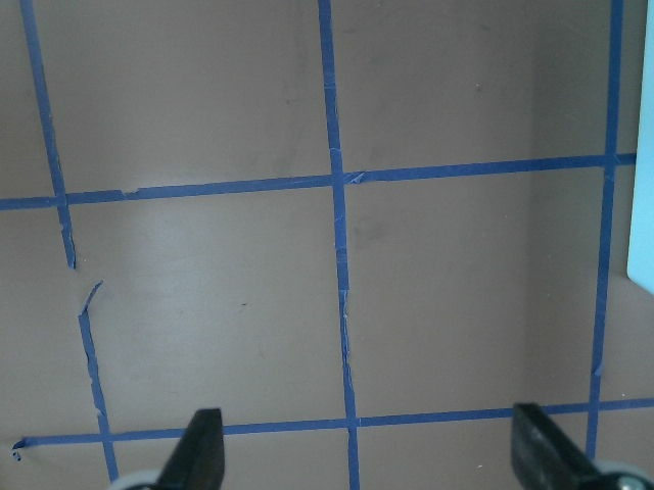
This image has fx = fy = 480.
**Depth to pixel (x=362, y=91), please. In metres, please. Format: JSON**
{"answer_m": 0.398}

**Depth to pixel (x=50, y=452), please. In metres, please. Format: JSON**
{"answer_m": 0.483}

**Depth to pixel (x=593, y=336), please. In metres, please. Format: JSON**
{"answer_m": 0.449}

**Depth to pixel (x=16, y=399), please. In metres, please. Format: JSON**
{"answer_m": 0.469}

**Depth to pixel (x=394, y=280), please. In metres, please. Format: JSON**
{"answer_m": 0.437}

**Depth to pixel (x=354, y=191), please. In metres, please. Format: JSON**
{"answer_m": 0.418}

